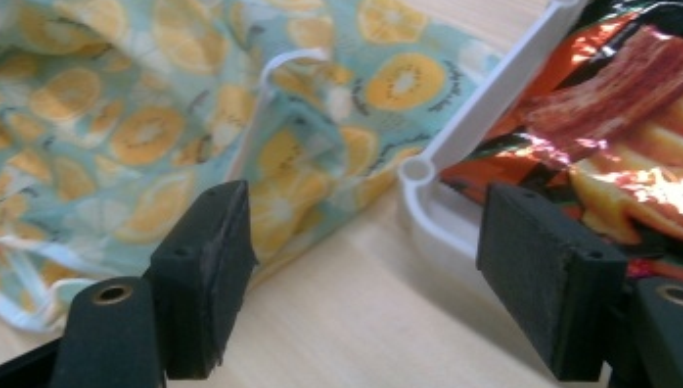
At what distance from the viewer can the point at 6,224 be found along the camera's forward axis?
9.18 inches

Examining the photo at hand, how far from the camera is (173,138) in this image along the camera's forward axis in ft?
0.87

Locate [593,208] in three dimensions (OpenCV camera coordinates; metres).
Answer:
(0.099, 0.006, 0.170)

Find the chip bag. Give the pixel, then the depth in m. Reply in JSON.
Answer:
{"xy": [656, 93], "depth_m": 0.165}

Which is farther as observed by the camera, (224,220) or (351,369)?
(351,369)

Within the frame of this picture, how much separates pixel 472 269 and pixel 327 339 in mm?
71

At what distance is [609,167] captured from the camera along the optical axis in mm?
167

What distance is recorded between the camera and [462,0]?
326 mm

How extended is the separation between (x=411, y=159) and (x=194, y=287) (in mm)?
144

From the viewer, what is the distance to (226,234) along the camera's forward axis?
78 millimetres

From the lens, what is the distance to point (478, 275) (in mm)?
179

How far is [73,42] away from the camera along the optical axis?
0.28 metres

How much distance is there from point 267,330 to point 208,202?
0.13 metres

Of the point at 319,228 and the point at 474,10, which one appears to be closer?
the point at 319,228

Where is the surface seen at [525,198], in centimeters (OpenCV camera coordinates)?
(3.8, 0.1, 8.9)

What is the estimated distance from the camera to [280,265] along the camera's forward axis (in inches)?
8.37

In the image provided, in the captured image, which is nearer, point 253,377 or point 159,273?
point 159,273

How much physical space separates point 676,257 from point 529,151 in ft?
0.21
